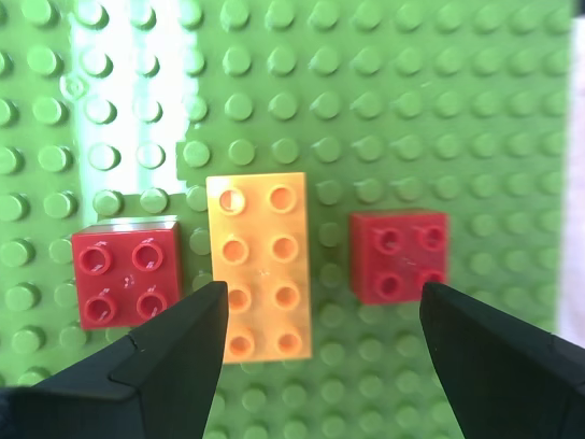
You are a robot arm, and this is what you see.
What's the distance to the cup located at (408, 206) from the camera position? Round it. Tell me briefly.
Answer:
I can't tell, because I don't see any cup.
